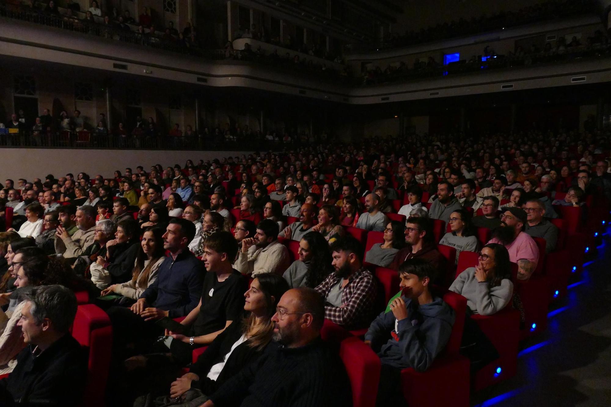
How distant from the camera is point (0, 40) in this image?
325 inches

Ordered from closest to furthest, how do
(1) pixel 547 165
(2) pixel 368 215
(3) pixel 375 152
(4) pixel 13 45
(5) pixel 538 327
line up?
(5) pixel 538 327 → (2) pixel 368 215 → (1) pixel 547 165 → (4) pixel 13 45 → (3) pixel 375 152

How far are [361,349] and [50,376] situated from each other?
1058 millimetres

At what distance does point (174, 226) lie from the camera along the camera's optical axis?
2590mm

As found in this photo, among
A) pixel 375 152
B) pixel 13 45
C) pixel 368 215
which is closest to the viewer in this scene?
pixel 368 215

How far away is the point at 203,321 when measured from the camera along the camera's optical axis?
7.04ft

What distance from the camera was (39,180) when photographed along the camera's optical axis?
709 cm

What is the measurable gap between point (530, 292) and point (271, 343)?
180 cm

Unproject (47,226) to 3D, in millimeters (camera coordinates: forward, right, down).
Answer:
(3852, -2368, 213)

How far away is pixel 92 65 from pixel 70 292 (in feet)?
31.7

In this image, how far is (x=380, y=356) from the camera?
5.81 ft

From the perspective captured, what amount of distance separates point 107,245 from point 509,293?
101 inches

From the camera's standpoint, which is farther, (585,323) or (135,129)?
(135,129)

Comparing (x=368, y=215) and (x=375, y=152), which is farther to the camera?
(x=375, y=152)

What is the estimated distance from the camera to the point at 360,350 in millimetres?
1344

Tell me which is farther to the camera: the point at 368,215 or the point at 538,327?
the point at 368,215

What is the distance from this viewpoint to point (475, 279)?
2.24 m

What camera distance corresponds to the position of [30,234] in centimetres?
406

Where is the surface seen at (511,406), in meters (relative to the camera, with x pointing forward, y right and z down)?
(1.97, 0.96, 0.95)

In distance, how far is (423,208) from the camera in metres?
3.86

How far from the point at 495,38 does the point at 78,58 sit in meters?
13.0

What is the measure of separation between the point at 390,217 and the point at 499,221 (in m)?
0.91

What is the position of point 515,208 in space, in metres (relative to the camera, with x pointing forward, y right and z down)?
(2.96, 1.49, 0.03)
